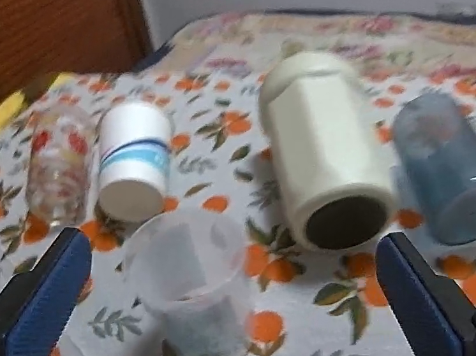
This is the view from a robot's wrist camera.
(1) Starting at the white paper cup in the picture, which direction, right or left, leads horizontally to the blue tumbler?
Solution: Right.
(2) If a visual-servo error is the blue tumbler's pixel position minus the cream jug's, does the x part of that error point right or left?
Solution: Right.
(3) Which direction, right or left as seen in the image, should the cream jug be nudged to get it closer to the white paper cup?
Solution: Left.
